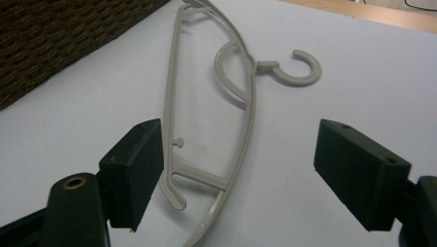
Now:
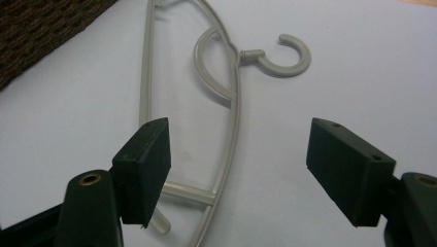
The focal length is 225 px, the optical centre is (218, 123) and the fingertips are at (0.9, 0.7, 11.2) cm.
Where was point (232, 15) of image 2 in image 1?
[250, 32]
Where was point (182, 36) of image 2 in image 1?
[205, 47]
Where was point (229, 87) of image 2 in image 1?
[245, 91]
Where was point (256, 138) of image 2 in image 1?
[268, 137]
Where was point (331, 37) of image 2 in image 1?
[341, 55]
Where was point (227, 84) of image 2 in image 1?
[243, 89]
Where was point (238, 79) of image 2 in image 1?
[254, 85]
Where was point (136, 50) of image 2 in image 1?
[163, 57]
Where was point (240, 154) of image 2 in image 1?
[253, 150]
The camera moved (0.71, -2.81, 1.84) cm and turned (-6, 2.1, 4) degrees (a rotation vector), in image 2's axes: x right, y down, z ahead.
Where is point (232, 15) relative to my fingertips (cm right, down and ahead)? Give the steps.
Match in image 1: (250, 32)
Lens distortion: small
With the camera's turn undone = (250, 32) rotated by (6, -2.1, -4) degrees = (235, 2)
Parallax in y = 2 − 15 = -13 px
Pixels from centre = 2 − 123 = -121 px
Depth = (focal length × move down − pixels from centre × move ahead) / parallax = (225 × (-2.81) − (-121) × 1.84) / (-13) = (-632.25 − (-222.64)) / (-13) = -409.61 / (-13) = 31.5 cm
Right of the camera = (x − centre x) × depth / focal length = (232 − 218) × 31.5 / 225 = 2.0 cm
Down from the camera = (y − centre y) × depth / focal length = (15 − 123) × 31.5 / 225 = -15.1 cm
From the fingertips = (right, down, depth) − fingertips = (2.0, -15.1, 31.5) − (0.9, 0.7, 11.2) = (1.1, -15.8, 20.3) cm
If I closed now, would that point be between the fingertips? no
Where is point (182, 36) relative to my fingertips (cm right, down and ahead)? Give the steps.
Match in image 1: (205, 47)
Lens distortion: small
With the camera's turn undone = (205, 47) rotated by (6, -2.1, -4) degrees = (190, 21)
Parallax in y = 21 − 36 = -15 px
Pixels from centre = 21 − 123 = -102 px
Depth = (focal length × move down − pixels from centre × move ahead) / parallax = (225 × (-2.81) − (-102) × 1.84) / (-15) = (-632.25 − (-187.68)) / (-15) = -444.57 / (-15) = 29.6 cm
Right of the camera = (x − centre x) × depth / focal length = (182 − 218) × 29.6 / 225 = -4.7 cm
Down from the camera = (y − centre y) × depth / focal length = (36 − 123) × 29.6 / 225 = -11.4 cm
From the fingertips = (right, down, depth) − fingertips = (-4.7, -11.4, 29.6) − (0.9, 0.7, 11.2) = (-5.6, -12.1, 18.4) cm
If I closed now, would that point be between the fingertips? no
